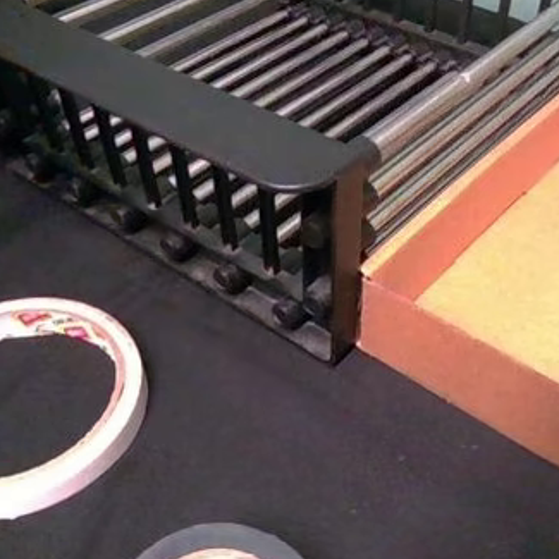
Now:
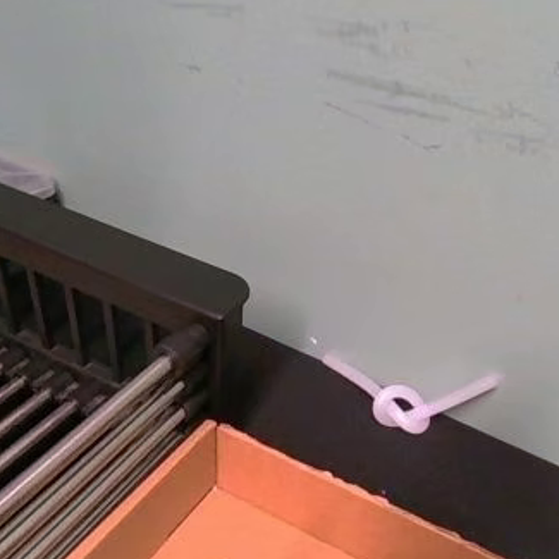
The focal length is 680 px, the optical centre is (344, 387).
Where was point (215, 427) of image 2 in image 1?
out of view
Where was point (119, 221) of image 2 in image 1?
out of view
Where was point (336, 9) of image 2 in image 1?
out of view
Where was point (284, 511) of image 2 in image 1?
out of view
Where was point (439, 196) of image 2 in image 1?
out of view
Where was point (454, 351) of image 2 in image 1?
out of view
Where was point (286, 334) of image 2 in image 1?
out of view
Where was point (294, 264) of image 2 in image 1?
out of view
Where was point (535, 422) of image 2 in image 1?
out of view
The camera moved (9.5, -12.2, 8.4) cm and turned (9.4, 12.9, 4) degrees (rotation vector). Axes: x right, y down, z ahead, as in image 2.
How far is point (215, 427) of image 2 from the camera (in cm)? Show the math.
Same point in image 1: out of view, so can't triangulate
Depth by eye ≈ 29.3 cm
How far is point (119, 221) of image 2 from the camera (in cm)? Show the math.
Same point in image 1: out of view, so can't triangulate
Depth by eye ≈ 42.4 cm
